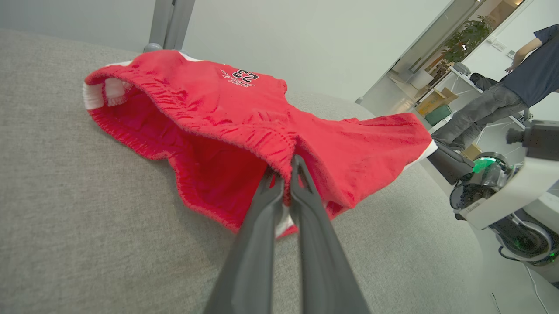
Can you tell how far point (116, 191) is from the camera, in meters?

0.142 m

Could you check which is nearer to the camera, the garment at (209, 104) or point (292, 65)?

the garment at (209, 104)

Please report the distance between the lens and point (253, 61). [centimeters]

67.6 cm

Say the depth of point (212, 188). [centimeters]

16.4 cm

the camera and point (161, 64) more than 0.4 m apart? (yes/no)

no

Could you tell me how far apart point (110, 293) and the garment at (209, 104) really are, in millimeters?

133 mm

